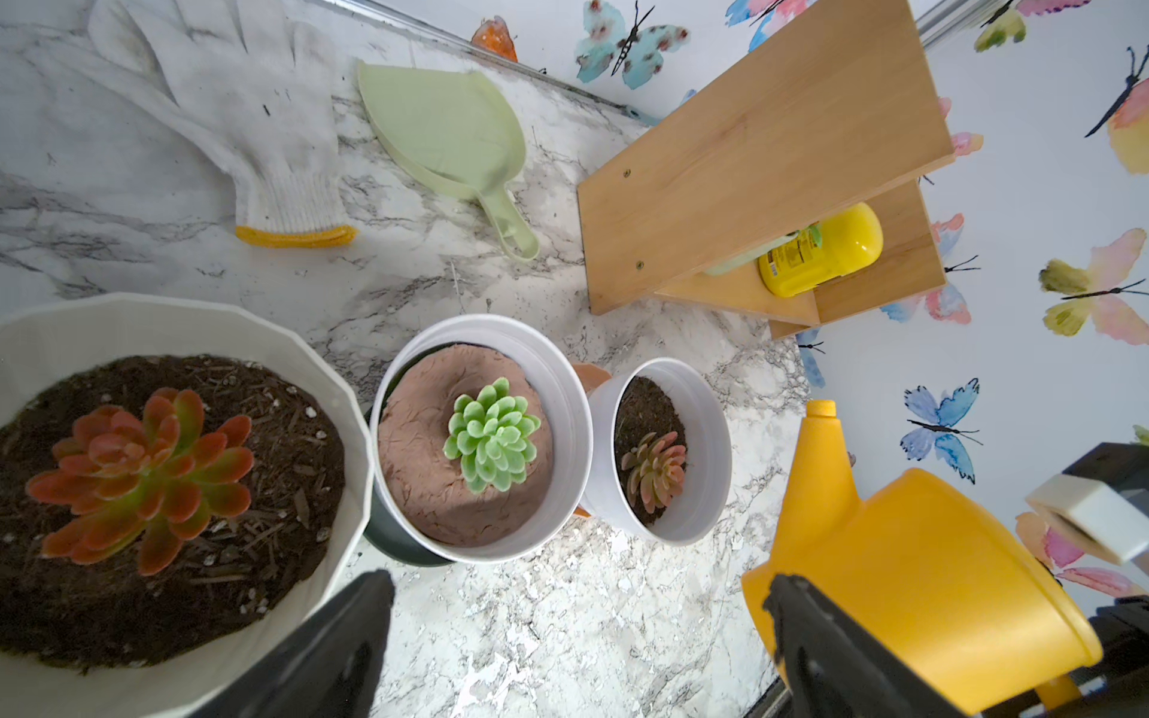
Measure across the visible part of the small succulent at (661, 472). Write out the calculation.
True span ≈ 4.3 cm
Endpoints: (629, 474), (684, 471)
Apparent span = sqrt((684 - 629)^2 + (474 - 471)^2) = 55 px
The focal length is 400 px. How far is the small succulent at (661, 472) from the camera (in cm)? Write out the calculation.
Distance = focal length * true span / apparent span = 400 * 4.3 / 55 = 31.3 cm
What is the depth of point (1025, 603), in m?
0.165
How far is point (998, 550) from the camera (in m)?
0.172
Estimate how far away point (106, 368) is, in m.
0.175
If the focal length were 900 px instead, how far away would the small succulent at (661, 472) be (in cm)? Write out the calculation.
Distance = focal length * true span / apparent span = 900 * 4.3 / 55 = 70.4 cm
